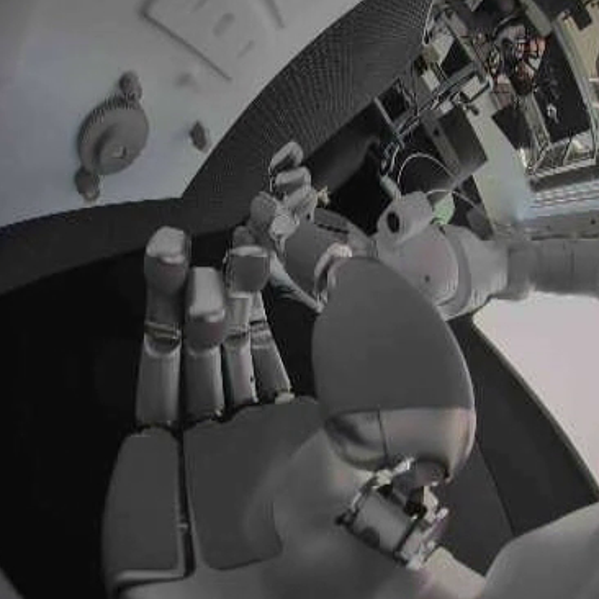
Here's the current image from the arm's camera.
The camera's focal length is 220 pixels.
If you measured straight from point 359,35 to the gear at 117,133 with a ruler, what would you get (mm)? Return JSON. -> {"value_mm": 312}
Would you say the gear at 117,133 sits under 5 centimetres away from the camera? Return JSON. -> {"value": false}
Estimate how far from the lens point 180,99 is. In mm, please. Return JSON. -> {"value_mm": 145}
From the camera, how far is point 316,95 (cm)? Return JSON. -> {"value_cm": 30.5}
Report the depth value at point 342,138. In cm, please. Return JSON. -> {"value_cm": 119.4}
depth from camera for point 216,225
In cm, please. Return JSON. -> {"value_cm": 53.9}
